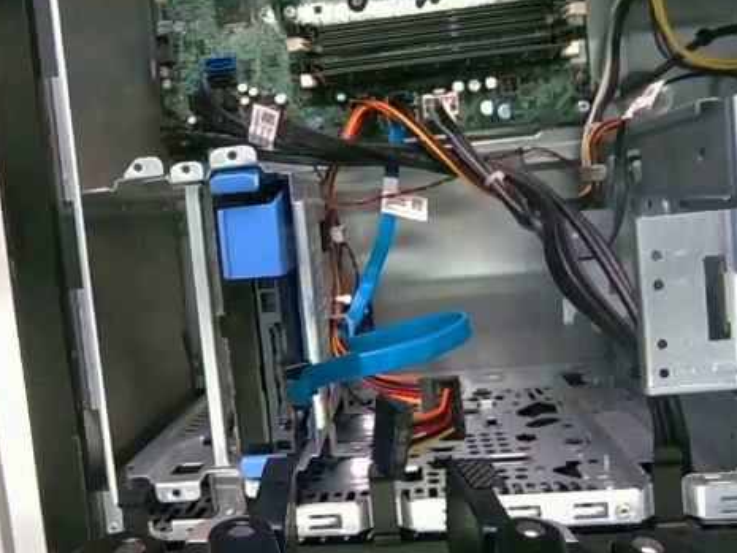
Compute the norm of the vector from the surface at column 129, row 45 to the surface at column 460, row 230. Tell me briefly. -> Around 21.2 centimeters, point to point.
Range to the surface at column 503, row 396? Tell me briefly. -> I'd estimate 36.5 centimeters.
Distance from camera: which is greater, the surface at column 140, row 541 or the surface at column 723, row 281? Tell me briefly. -> The surface at column 723, row 281, by depth.
Tell me how far into the scene the surface at column 671, row 382 sits, measured from the camera. Tell me briefly. -> Roughly 22.0 centimeters.
Could you estimate how far the surface at column 679, row 433 is from the camera? Tell me briefly. -> Approximately 23.8 centimeters.
Tell me how far into the scene the surface at column 129, row 45 sits, measured from the camera. Tell me briefly. -> Estimated at 31.5 centimeters.
How far away from the viewer does the surface at column 460, row 230 sit? Tell me briefly. -> 38.0 centimeters from the camera.
